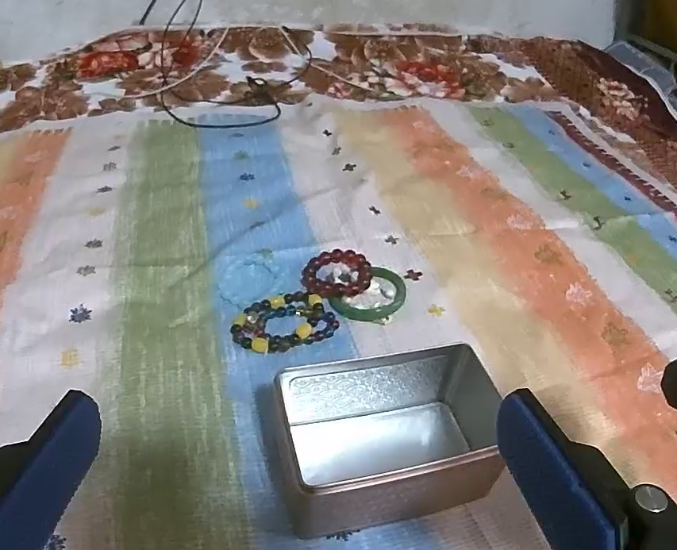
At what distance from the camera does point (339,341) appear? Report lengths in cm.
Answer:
42.1 cm
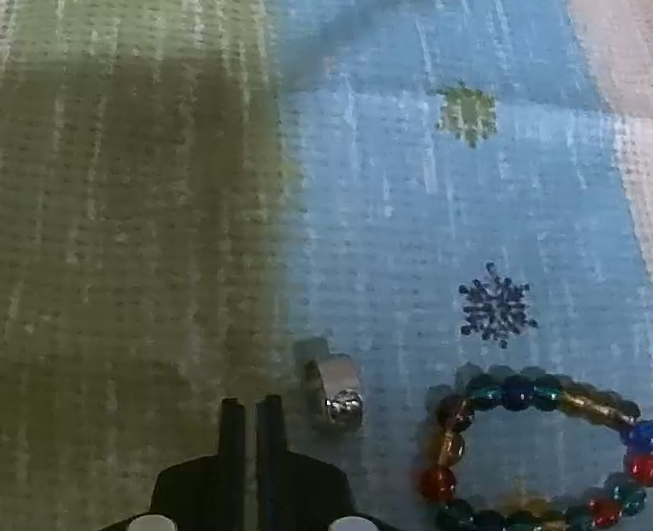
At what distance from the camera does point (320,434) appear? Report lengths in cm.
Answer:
13.2 cm
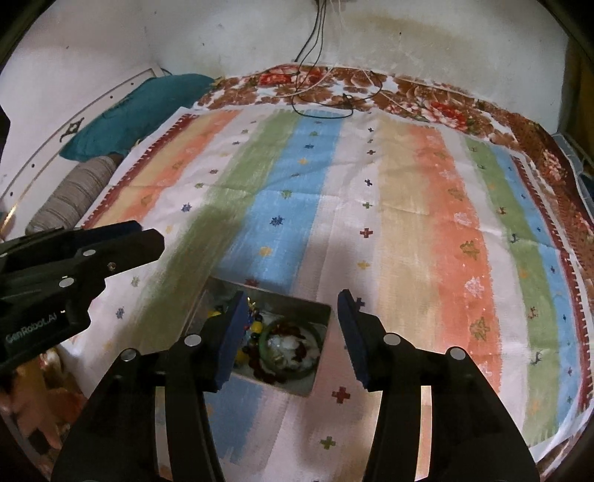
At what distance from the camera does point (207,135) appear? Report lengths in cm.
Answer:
57.8 cm
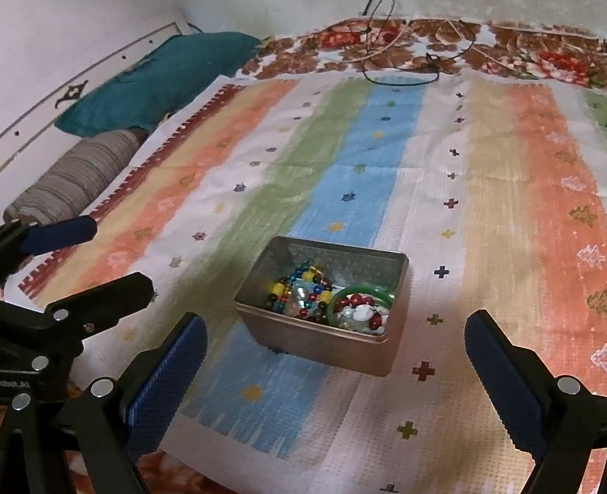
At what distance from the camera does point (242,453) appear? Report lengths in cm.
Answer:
24.1 cm
